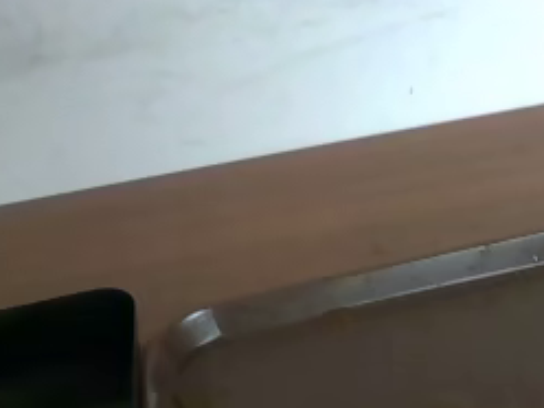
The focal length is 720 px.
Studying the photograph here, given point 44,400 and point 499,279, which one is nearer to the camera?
point 44,400

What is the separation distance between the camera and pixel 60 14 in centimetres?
57.0

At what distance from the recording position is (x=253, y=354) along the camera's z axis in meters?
0.383

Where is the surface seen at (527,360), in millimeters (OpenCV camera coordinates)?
(123, 76, 350)

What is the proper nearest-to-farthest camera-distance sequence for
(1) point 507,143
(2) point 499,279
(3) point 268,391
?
(3) point 268,391
(2) point 499,279
(1) point 507,143

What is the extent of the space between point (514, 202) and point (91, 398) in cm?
30.3

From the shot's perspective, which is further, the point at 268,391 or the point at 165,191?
the point at 165,191

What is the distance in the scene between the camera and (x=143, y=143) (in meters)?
0.625

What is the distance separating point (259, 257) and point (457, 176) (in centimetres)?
16.7

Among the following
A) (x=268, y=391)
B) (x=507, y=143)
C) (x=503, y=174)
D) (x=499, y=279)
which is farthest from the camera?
(x=507, y=143)

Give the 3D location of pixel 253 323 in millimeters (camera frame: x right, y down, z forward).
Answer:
(-11, 68, 404)

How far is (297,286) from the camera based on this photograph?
0.416 metres

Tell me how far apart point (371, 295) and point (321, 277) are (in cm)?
4.1

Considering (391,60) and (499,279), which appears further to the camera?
(391,60)

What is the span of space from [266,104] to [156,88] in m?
0.094

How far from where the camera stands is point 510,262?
0.423 metres

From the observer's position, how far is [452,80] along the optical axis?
620 mm

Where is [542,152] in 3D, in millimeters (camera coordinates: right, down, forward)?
(201, -38, 550)

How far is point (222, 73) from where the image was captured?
0.603 m

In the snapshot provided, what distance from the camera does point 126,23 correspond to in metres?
0.578

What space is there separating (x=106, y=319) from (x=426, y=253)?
0.656 feet

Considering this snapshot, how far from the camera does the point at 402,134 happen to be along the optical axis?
2.042ft

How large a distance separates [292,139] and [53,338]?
30.9cm
